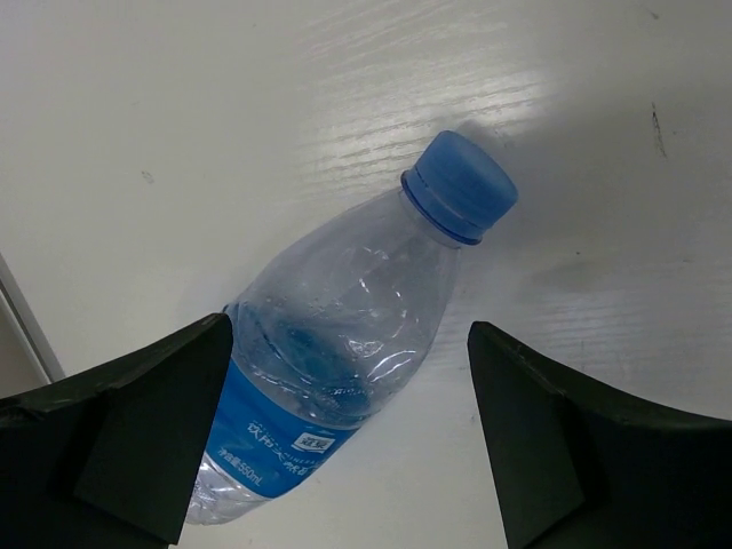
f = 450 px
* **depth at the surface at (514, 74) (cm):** 14.9
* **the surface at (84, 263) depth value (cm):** 26.9
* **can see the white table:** yes
